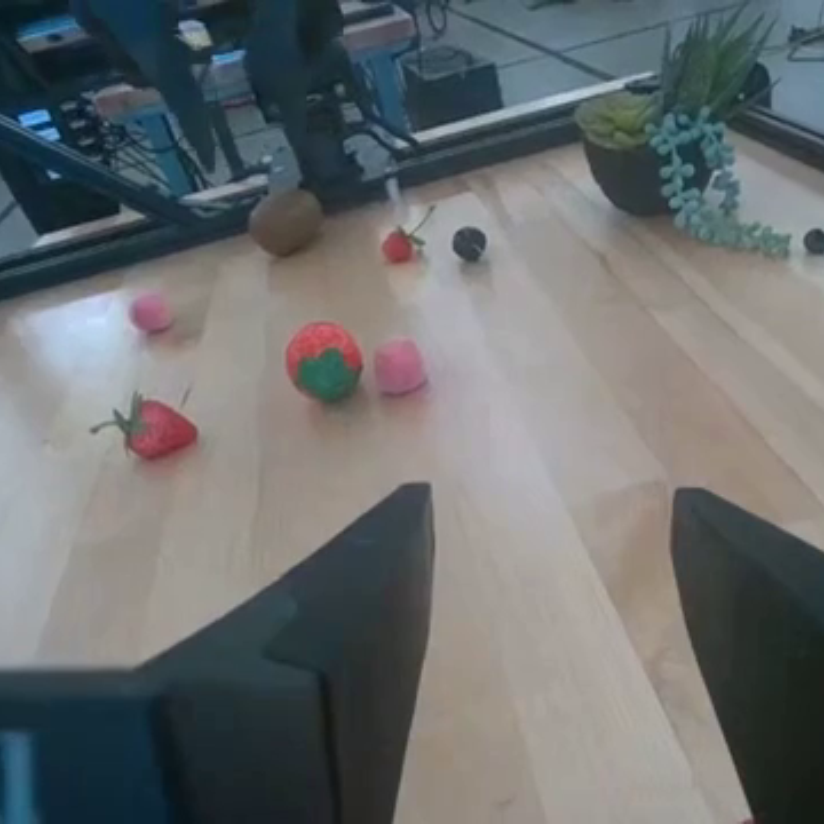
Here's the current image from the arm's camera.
I need to move sideways to line up with the strawberry at [156, 431], and the move is 189mm left.
The lateral shift required before the jaws line up with the dark berry at [472, 241] is 21mm left.
Counting only the direction the gripper points, the dark berry at [472, 241] is ahead of the jaw tips by 443mm.
Along the gripper's pointing direction, the strawberry at [156, 431] lies ahead of the fingertips by 275mm.
